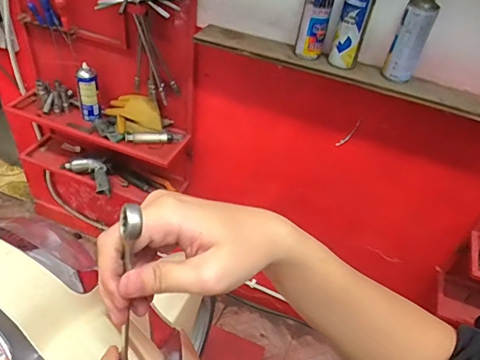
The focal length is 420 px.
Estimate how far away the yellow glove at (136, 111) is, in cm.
131.1
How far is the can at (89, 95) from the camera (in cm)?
131.9
